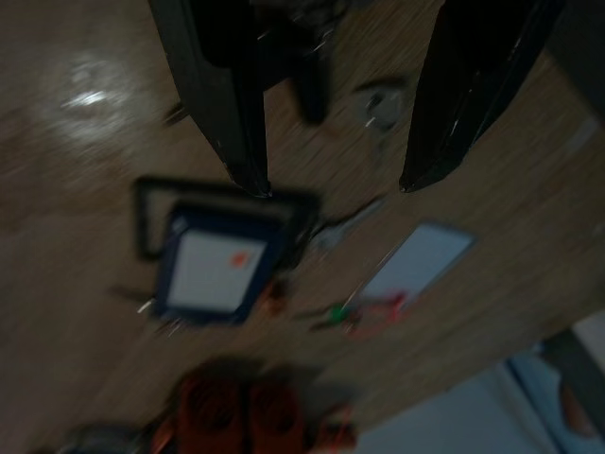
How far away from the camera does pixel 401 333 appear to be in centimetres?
39.2

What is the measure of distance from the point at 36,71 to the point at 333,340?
318 mm

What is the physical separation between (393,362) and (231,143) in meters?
0.426

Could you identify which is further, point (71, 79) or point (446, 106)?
point (71, 79)

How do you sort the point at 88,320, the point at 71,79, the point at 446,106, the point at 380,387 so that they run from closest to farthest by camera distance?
the point at 446,106, the point at 71,79, the point at 88,320, the point at 380,387

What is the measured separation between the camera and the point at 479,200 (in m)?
0.257

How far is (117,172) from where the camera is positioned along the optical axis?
193 millimetres

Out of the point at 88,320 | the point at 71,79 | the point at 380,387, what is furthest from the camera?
the point at 380,387

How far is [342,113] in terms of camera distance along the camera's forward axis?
0.188 metres

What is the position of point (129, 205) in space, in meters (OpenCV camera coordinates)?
(-0.097, -0.016, 0.210)

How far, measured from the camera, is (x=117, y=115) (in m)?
0.171

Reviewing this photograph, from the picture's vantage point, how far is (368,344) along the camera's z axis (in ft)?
1.310

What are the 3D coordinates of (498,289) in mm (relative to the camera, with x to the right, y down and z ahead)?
(187, 53, 354)

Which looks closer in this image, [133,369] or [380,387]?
[133,369]

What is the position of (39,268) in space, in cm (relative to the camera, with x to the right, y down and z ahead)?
(-16.7, 2.2, 23.7)

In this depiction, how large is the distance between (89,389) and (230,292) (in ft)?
0.752

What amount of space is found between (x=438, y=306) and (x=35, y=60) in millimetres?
349

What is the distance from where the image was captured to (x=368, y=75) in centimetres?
17.5

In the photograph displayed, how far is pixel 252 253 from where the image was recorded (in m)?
0.241

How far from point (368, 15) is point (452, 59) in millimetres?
101

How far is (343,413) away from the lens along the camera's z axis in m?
0.558

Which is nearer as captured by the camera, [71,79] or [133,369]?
[71,79]

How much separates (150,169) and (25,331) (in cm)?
19.6
